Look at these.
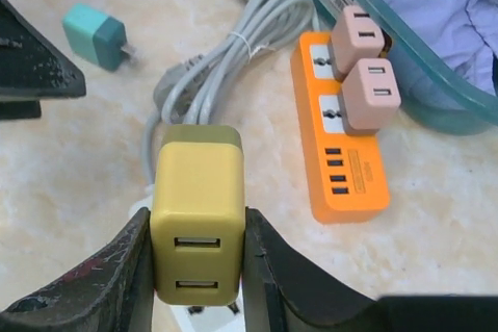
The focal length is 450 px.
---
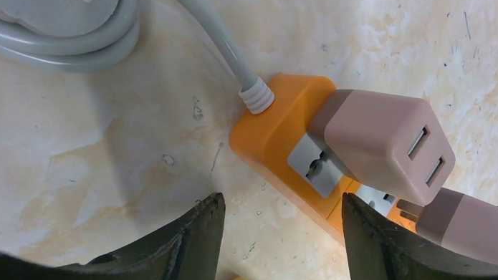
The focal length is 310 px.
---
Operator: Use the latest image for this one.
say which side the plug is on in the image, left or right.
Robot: right
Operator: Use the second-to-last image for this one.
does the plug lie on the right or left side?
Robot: left
